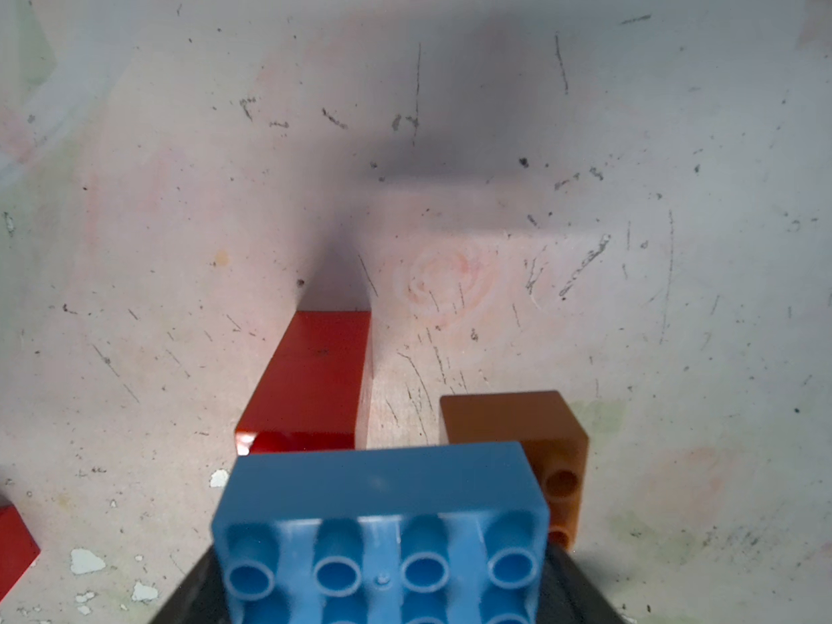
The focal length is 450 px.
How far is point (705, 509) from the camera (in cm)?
21.7
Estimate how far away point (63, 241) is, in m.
0.187
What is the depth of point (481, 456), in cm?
9.1
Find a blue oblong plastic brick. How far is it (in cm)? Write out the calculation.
Position in the image: (417, 528)
Opposite edges: (218, 557), (544, 543)
Span in pixels = √((544 − 218)² + (557 − 543)²) = 326 px
Real span ≈ 5.9 cm
Depth = focal length × real span / span in pixels = 450 × 5.9 / 326 = 8.1 cm
